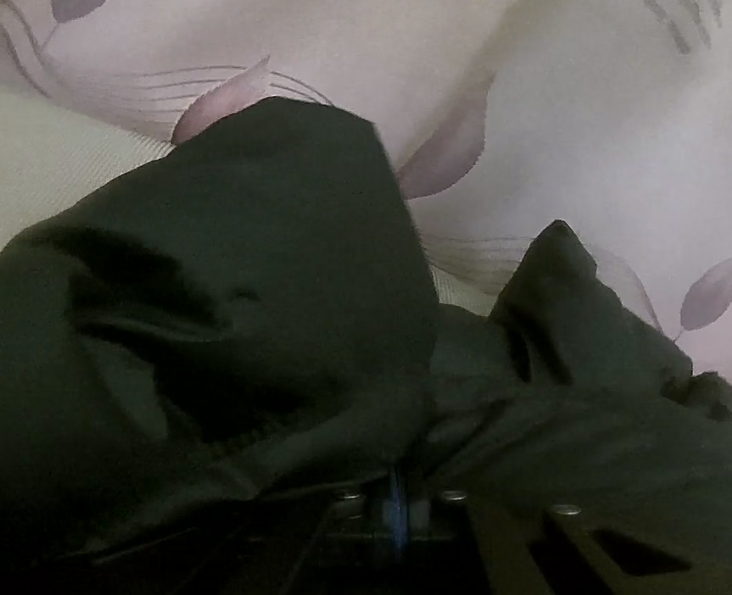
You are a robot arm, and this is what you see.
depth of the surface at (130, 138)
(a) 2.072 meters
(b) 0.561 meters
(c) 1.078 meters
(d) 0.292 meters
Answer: d
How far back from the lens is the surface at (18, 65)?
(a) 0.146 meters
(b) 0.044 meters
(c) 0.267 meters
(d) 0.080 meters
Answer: c
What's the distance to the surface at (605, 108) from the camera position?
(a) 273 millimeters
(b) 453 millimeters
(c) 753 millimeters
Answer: a
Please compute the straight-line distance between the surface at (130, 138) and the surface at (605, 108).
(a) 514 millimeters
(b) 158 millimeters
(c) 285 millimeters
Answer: c
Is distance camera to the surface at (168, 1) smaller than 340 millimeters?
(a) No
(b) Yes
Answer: b
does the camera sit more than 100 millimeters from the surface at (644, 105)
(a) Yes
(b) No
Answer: a
